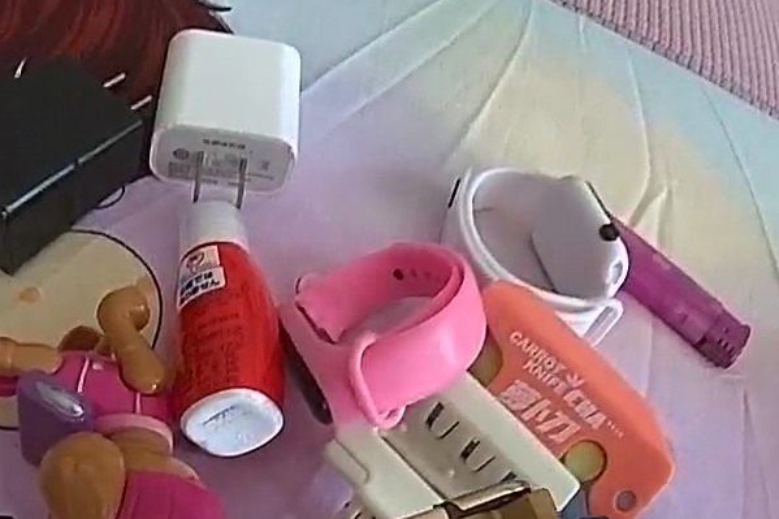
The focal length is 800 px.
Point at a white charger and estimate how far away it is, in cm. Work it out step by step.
Position in the image: (230, 94)
Edge pixels: (159, 105), (298, 129)
Span in the image = √((298 − 159)² + (129 − 105)²) = 141 px
True span ≈ 4.1 cm
Distance from the camera = focal length × true span ÷ span in the image = 800 × 4.1 ÷ 141 = 23.3 cm
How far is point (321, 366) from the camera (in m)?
0.166
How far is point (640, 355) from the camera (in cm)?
23.7
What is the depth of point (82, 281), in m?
0.211
